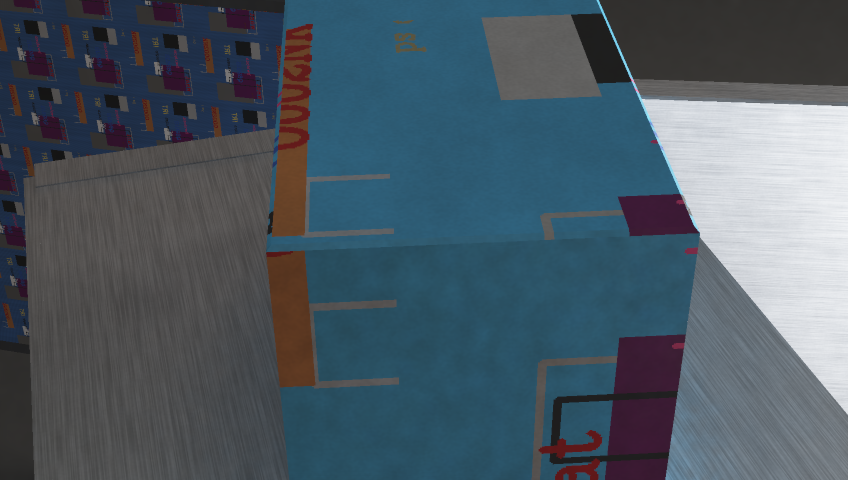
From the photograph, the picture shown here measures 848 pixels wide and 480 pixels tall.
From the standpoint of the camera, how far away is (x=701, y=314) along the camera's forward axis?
0.327 meters

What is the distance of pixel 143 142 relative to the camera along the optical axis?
2.915ft

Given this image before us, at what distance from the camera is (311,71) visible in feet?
0.758

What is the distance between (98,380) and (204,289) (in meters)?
0.043

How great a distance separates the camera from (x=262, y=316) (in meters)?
0.329

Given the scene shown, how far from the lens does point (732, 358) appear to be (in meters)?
0.312

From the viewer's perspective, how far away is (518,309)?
19.3 cm

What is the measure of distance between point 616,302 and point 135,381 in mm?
155

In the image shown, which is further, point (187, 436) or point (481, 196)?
point (187, 436)

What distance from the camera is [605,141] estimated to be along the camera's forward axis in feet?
0.684

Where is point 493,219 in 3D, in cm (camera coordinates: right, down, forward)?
(1.1, -0.3, 18.9)

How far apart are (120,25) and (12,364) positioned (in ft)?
1.755

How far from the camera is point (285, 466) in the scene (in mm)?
283

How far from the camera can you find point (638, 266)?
0.190m

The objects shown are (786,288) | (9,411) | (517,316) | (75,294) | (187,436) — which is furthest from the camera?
(9,411)

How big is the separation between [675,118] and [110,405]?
22.6cm

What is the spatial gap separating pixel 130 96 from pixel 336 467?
69.9cm

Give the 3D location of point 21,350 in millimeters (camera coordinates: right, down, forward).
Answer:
(-340, 93, 1044)

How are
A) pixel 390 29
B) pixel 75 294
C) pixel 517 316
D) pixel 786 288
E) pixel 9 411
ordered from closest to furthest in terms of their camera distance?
pixel 517 316, pixel 390 29, pixel 75 294, pixel 786 288, pixel 9 411

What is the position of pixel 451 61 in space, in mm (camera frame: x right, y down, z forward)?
(5, -34, 234)

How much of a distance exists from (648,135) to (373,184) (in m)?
0.049

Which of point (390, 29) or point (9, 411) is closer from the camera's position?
point (390, 29)

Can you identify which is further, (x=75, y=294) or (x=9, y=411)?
(x=9, y=411)
